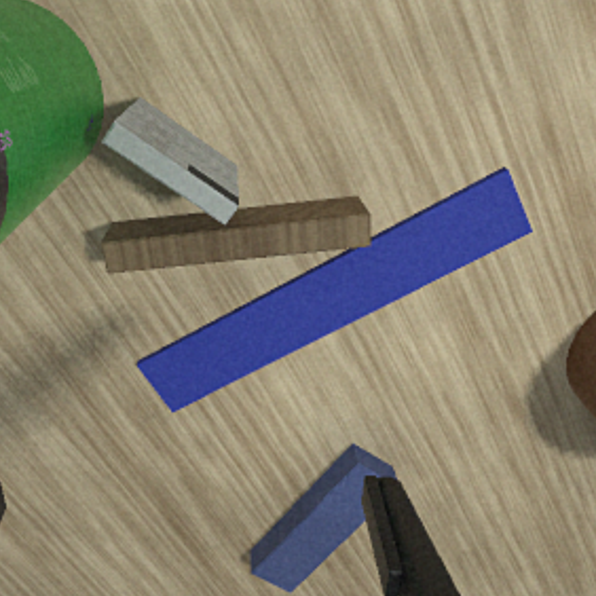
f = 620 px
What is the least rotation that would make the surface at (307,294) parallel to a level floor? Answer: 0°
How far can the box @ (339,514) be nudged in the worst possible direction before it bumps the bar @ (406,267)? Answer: 6 centimetres
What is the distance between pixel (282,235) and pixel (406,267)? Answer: 6 centimetres
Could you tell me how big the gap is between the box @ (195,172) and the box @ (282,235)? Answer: 1 centimetre
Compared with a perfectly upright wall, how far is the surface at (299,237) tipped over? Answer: 90°
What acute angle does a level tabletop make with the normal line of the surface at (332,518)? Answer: 90°
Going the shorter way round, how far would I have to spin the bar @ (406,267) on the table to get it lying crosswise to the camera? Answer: 28°
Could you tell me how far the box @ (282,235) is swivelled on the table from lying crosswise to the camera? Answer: 4°
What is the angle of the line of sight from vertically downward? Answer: 25°
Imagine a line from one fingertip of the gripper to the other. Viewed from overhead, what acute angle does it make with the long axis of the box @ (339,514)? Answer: 55°
